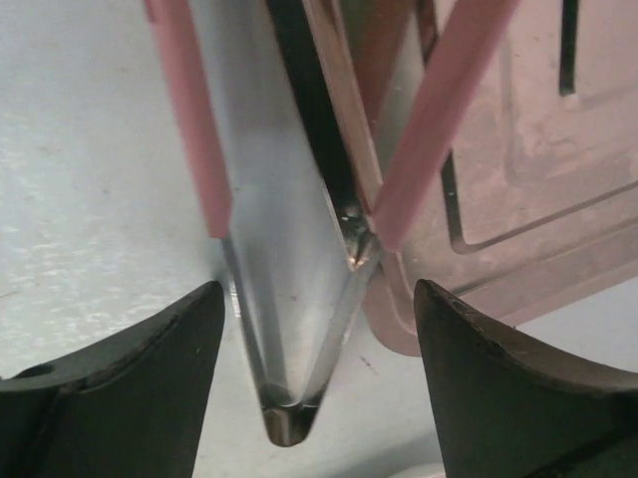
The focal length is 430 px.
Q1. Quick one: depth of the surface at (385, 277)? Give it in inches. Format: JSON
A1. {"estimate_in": 6.3}

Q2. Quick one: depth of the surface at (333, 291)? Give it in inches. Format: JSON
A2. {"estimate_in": 6.6}

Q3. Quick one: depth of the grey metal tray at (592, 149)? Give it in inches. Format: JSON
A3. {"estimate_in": 6.2}

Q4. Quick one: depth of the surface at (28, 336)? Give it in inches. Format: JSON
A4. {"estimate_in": 5.7}

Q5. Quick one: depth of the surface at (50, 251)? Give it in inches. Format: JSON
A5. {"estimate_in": 5.1}

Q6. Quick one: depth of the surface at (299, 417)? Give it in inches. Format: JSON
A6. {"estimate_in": 8.0}

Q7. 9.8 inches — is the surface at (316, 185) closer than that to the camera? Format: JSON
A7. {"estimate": true}

